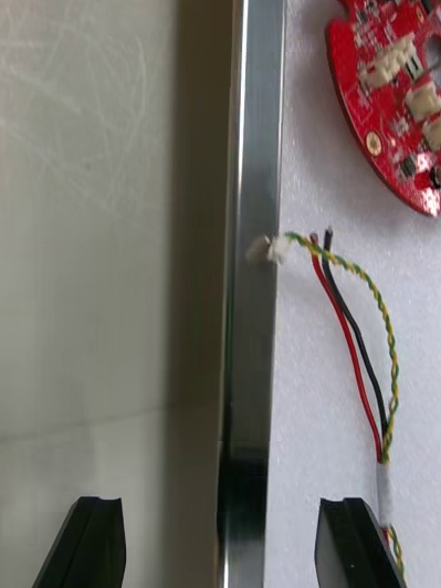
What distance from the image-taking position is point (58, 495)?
11.2 centimetres

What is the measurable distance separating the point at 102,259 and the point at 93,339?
0.069 feet

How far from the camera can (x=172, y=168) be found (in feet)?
0.395

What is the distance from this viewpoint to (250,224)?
0.364 ft

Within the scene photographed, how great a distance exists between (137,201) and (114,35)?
0.042 meters

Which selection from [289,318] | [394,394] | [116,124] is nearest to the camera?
[116,124]

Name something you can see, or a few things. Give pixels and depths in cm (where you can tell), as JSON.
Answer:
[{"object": "metal tray", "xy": [256, 168]}, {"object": "bare table", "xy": [77, 168], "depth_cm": 11.0}, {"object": "round red circuit board", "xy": [420, 91], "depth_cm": 12.9}]

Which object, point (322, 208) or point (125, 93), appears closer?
point (125, 93)

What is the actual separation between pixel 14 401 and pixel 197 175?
0.076 m

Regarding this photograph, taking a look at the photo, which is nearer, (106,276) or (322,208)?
(106,276)

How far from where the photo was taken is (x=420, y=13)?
0.447 ft

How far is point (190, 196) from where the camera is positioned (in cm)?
12.3

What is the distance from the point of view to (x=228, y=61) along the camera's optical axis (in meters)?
0.126

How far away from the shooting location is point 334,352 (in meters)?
0.148

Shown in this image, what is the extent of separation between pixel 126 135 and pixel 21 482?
0.304 ft

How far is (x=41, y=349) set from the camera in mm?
109

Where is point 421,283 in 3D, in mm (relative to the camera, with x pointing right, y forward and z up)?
(76, 165, 4)

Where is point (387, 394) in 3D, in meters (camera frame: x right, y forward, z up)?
(0.062, 0.161, -0.037)
